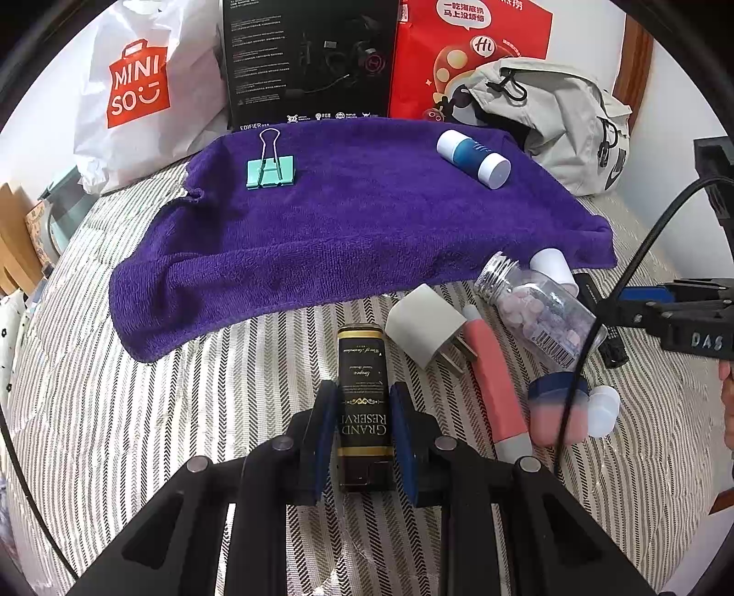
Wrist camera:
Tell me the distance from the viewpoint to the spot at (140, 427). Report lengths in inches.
4.2 inches

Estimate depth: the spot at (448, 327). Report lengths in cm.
12.2 centimetres

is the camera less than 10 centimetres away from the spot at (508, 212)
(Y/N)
N

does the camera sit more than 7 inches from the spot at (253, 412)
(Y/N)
N

